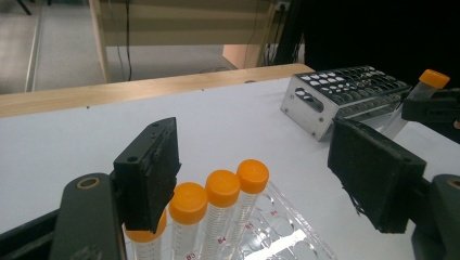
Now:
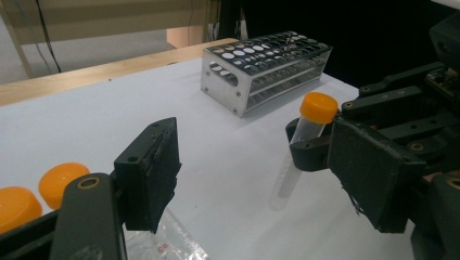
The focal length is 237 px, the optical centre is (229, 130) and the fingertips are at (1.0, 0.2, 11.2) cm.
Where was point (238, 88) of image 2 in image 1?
[322, 114]
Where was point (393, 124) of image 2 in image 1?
out of view
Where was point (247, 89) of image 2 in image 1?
[332, 116]
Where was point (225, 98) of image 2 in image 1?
[305, 121]
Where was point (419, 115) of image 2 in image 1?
out of view
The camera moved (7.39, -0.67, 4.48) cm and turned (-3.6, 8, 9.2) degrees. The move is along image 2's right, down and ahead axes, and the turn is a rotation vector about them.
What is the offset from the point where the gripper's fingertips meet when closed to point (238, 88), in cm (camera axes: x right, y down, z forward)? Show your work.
Match in image 1: (322, 114)
Lens distortion: small
Without the rotation = (322, 114) rotated by (3.6, -8, -9.2) degrees = (282, 88)
Disparity in x = 282 - 238 = 44 px
Pixels from centre = 282 - 229 = 53 px
Depth = (focal length · move right - pixels from centre · move ahead) / disparity = (237 · 7.39 - 53 · 4.48) / 44 = (1751.43 - 237.44) / 44 = 1513.99 / 44 = 34.4 cm
Right of the camera = (x - centre x) · depth / focal length = (238 - 229) · 34.4 / 237 = 1.3 cm
Down from the camera = (y - centre y) · depth / focal length = (88 - 130) · 34.4 / 237 = -6.1 cm
From the fingertips = (right, down, depth) - fingertips = (1.3, -6.1, 34.4) - (1.0, 0.2, 11.2) = (0.3, -6.3, 23.2) cm
Between the fingers? no
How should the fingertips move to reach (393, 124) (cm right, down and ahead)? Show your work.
Match in image 1: out of view, so can't triangulate
Depth by eye ≈ 16.6 cm
Right of the camera = (x - centre x) · depth / focal length = (393 - 229) · 16.6 / 237 = 11.5 cm
Down from the camera = (y - centre y) · depth / focal length = (124 - 130) · 16.6 / 237 = -0.4 cm
From the fingertips = (right, down, depth) - fingertips = (11.5, -0.4, 16.6) - (1.0, 0.2, 11.2) = (10.5, -0.6, 5.4) cm
Between the fingers? no
